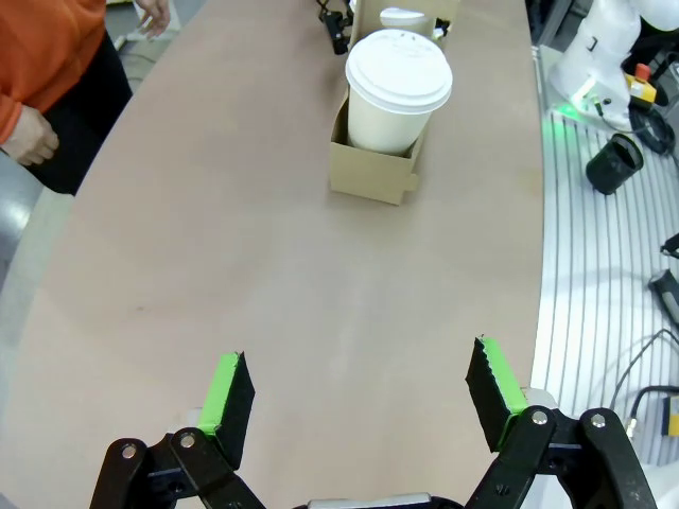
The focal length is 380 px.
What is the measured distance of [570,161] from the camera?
664mm

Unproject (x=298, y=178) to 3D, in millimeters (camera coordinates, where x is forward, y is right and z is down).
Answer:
(454, -49, -98)

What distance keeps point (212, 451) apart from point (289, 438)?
29.5 cm

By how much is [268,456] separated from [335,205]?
0.285m

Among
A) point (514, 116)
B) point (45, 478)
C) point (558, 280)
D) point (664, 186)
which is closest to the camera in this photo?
point (45, 478)

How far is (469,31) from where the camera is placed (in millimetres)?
570

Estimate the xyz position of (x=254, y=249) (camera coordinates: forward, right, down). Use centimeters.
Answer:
(42.2, -9.5, -1.2)

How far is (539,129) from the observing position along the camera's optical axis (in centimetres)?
49.8

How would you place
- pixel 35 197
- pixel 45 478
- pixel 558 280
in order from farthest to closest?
1. pixel 35 197
2. pixel 558 280
3. pixel 45 478

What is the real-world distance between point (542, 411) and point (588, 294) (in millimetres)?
607

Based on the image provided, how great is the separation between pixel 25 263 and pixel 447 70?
1864 mm

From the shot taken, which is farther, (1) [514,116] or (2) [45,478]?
(1) [514,116]

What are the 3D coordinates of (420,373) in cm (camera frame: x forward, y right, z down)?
(37.9, 8.4, 11.7)

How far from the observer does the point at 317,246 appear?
16.73 inches

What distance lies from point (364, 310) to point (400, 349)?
56 millimetres

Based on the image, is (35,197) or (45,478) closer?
(45,478)

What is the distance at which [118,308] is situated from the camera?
39.4cm

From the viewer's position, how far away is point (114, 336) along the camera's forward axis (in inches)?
15.08

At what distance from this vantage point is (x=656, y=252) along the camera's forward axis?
59.8 cm

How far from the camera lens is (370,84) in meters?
0.280

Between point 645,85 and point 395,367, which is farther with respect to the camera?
point 645,85

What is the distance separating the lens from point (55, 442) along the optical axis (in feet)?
1.095

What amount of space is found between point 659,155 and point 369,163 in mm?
865
